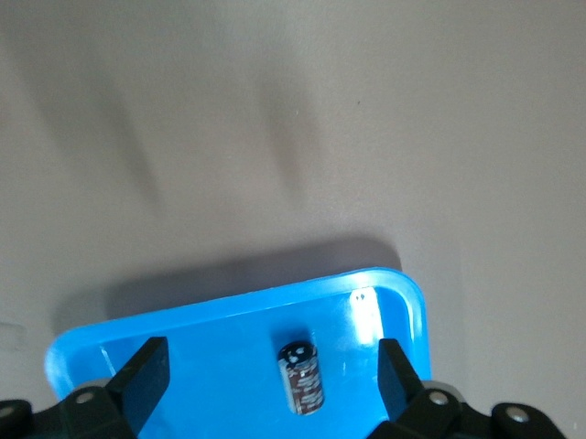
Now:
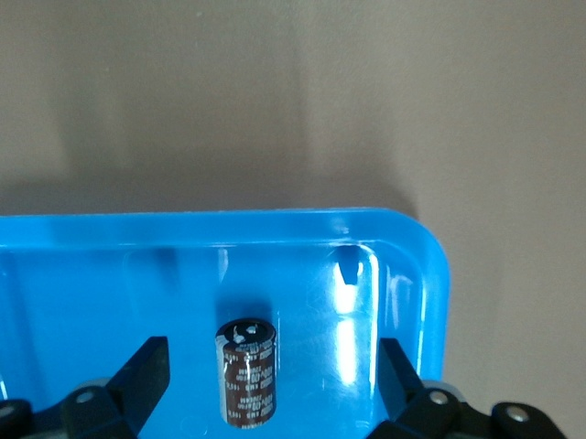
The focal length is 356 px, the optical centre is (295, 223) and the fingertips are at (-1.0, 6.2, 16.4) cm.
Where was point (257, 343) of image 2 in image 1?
[307, 360]
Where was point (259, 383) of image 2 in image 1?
[312, 385]
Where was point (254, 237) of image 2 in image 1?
[294, 300]
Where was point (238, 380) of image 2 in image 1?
[299, 386]
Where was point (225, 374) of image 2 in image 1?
[289, 384]
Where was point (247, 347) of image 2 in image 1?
[301, 365]
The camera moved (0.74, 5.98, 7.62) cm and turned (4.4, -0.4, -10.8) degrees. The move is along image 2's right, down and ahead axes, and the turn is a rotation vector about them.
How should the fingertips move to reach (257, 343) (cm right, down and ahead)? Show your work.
Same point in image 1: (307, 360)
Lens distortion: small
Without the rotation = (307, 360) rotated by (-4.4, 0.4, 10.8) degrees = (281, 392)
Parallax in y = 392 - 343 = 49 px
Pixels from centre = 392 - 223 = 169 px
Depth = (focal length × move down - pixels from centre × move ahead) / parallax = (356 × 5.98 - 169 × 7.62) / 49 = (2128.88 - 1287.78) / 49 = 841.1 / 49 = 17.2 cm
Right of the camera = (x - centre x) × depth / focal length = (257 - 295) × 17.2 / 356 = -1.8 cm
Down from the camera = (y - centre y) × depth / focal length = (343 - 223) × 17.2 / 356 = 5.8 cm
Offset = (right, down, depth) - fingertips = (-1.8, 5.8, 17.2) - (-1.0, 6.2, 16.4) = (-0.8, -0.4, 0.8) cm
If I closed now, would that point be between the fingertips? maybe
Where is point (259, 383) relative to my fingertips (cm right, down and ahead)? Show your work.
Same point in image 1: (312, 385)
Lens distortion: small
Without the rotation = (312, 385) rotated by (-4.4, 0.4, 10.8) degrees = (281, 420)
Parallax in y = 420 - 383 = 37 px
Pixels from centre = 420 - 223 = 197 px
Depth = (focal length × move down - pixels from centre × move ahead) / parallax = (356 × 5.98 - 197 × 7.62) / 37 = (2128.88 - 1501.14) / 37 = 627.74 / 37 = 17.0 cm
Right of the camera = (x - centre x) × depth / focal length = (259 - 295) × 17.0 / 356 = -1.7 cm
Down from the camera = (y - centre y) × depth / focal length = (383 - 223) × 17.0 / 356 = 7.6 cm
Offset = (right, down, depth) - fingertips = (-1.7, 7.6, 17.0) - (-1.0, 6.2, 16.4) = (-0.7, 1.4, 0.6) cm
If I closed now, would that point be between the fingertips? maybe
